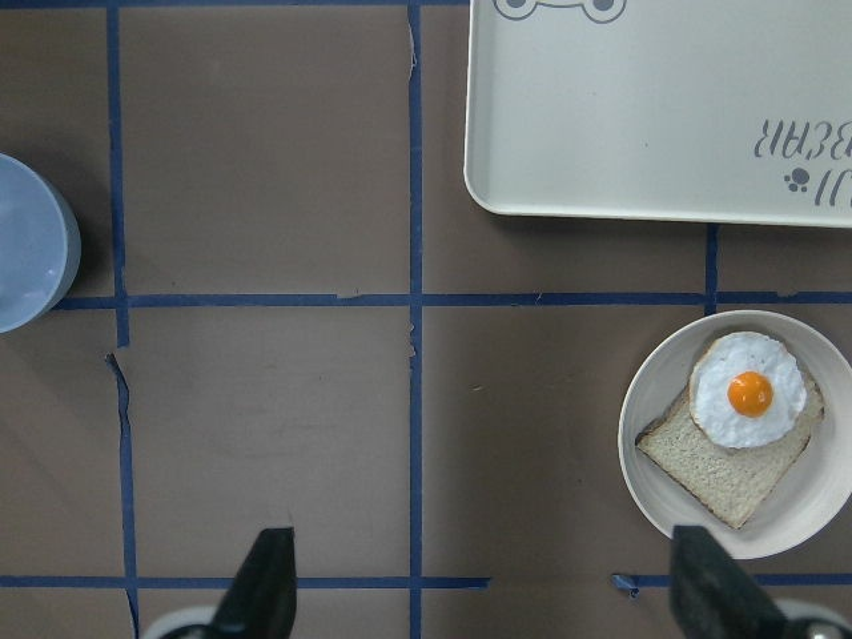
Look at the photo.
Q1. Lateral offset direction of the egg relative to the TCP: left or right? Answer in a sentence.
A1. I'm going with right.

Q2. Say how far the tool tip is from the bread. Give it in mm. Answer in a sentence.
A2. I'd put it at 411 millimetres.

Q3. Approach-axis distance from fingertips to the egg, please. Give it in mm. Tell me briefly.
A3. Approx. 319 millimetres.

